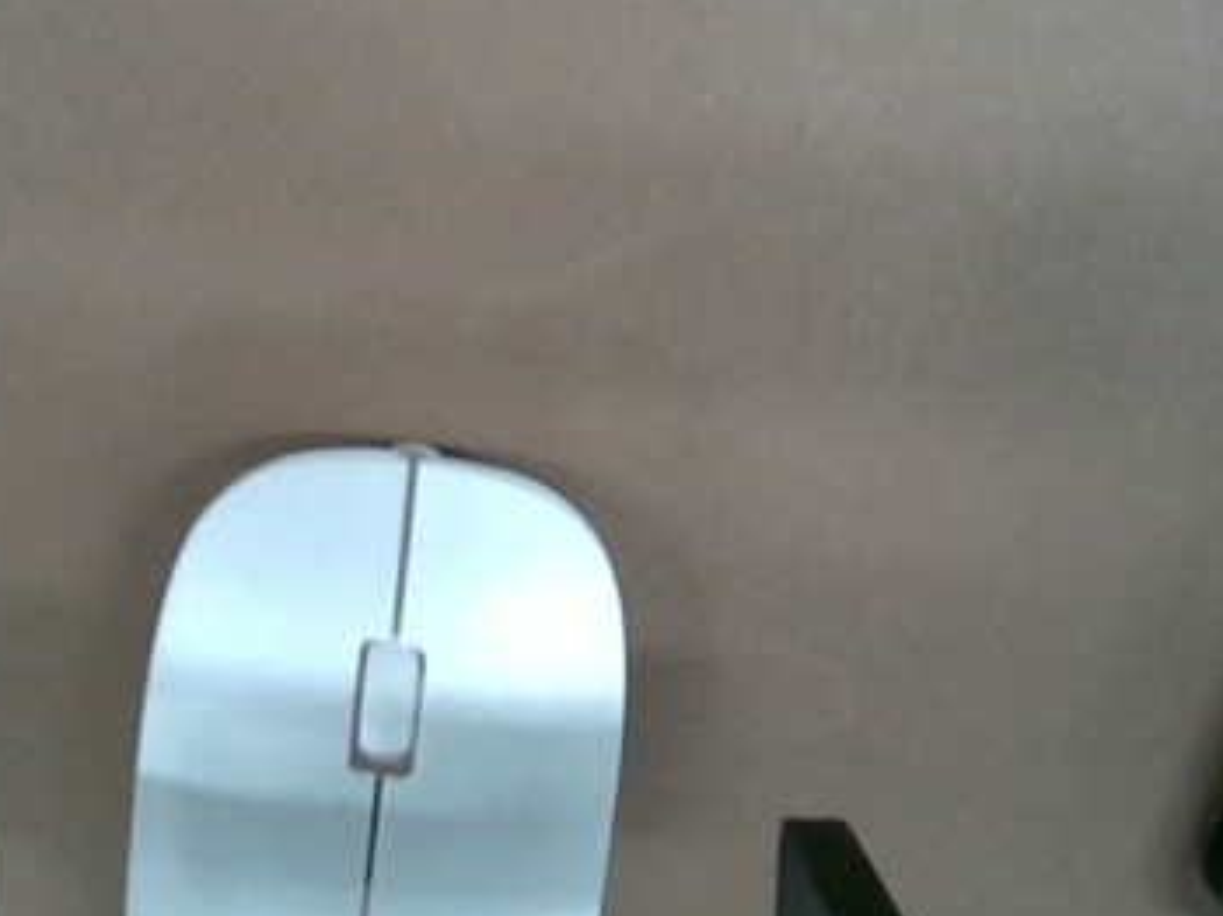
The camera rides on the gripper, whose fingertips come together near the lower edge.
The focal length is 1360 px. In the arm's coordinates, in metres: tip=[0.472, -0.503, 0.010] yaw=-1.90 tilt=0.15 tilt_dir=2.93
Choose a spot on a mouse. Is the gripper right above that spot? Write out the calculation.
Mouse: at (379, 739)
Spot straight below the gripper: (380, 901)
Offset right in the image ≈ 0.001 m
Offset up in the image ≈ 0.026 m
Image right, in the arm's axes = (cos(yaw), sin(yaw)) = (cos(-1.90), sin(-1.90)) = (-0.323, -0.946)
Image up, in the arm's axes = (-sin(yaw), cos(yaw)) = (0.946, -0.323)
Move = offset right × image right + offset up × image up = 0.001 × (-0.323, -0.946) + 0.026 × (0.946, -0.323) = (0.024, -0.009) m
New position = tip + move = (0.472, -0.503) + (0.024, -0.009) = (0.496, -0.512) m
Length of the move = √(0.024² + (-0.009)²) = 0.026 m
Lined up (within 0.02 m)? 0.026 ≥ 0.02, so no
